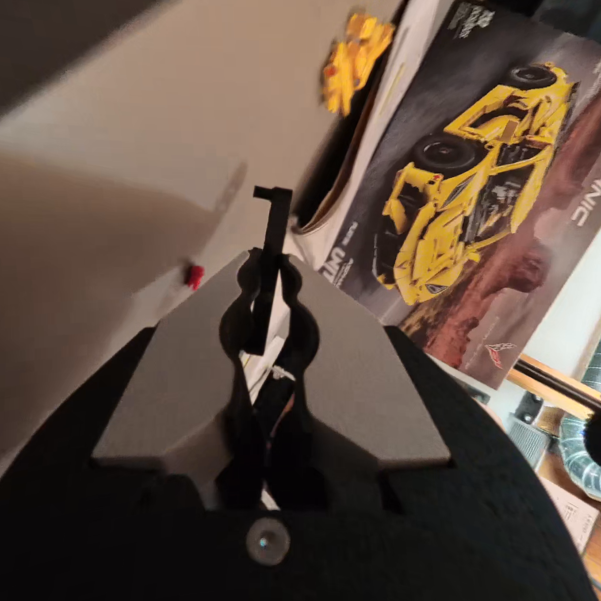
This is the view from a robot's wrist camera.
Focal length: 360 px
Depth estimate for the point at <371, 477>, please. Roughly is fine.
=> 6 cm.
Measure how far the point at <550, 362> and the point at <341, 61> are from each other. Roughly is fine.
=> 432 cm.
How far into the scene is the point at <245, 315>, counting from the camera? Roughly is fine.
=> 11 cm.
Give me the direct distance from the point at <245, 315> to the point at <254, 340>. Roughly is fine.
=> 4 cm.
